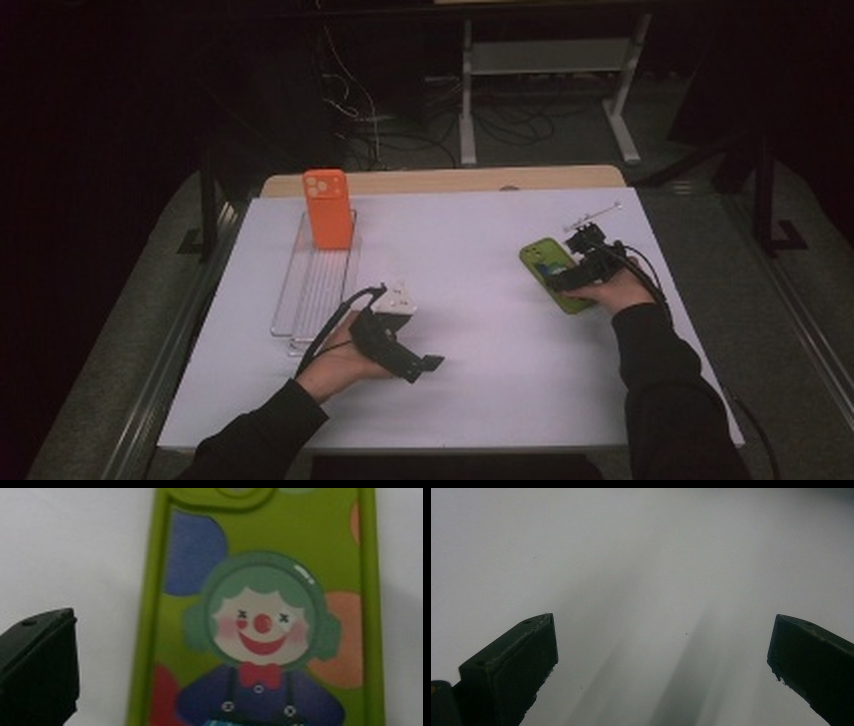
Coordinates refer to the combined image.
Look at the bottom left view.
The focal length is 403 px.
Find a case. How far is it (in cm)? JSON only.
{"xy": [303, 542], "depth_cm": 13.7}
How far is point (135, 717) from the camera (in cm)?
12.5
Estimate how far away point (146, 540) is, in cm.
14.3
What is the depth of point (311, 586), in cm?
13.3
